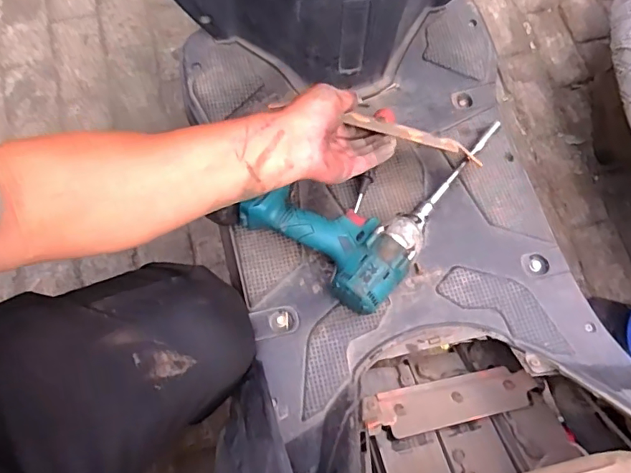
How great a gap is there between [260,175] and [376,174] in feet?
0.750

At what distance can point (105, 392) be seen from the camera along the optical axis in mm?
456

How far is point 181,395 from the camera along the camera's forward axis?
0.475m

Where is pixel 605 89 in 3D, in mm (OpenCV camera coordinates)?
(594, -302, 1019)

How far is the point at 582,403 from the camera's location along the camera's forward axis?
0.570 m

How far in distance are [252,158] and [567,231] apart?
78.5 cm

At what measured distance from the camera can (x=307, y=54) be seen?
2.094 feet

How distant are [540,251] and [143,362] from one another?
1.535ft

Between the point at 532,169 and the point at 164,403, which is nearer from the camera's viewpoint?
the point at 164,403

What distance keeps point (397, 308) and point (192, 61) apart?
428 mm

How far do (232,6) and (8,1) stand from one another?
794 mm

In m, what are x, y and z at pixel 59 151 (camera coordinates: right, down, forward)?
(-0.210, -0.069, 0.407)

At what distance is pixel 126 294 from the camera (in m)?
0.500

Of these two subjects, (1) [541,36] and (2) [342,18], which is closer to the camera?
(2) [342,18]

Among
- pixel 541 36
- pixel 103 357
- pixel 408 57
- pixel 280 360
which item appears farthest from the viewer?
pixel 541 36

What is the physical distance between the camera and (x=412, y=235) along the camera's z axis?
0.552 meters

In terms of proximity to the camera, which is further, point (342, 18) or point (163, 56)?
point (163, 56)

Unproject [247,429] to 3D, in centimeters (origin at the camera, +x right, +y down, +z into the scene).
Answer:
(-6.2, 17.6, 45.3)

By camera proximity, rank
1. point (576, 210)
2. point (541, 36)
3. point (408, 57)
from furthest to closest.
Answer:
point (541, 36) → point (576, 210) → point (408, 57)

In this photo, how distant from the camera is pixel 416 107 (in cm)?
70.5

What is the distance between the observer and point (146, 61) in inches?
41.74

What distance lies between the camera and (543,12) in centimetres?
116.2

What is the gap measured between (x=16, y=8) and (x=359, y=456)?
1161mm
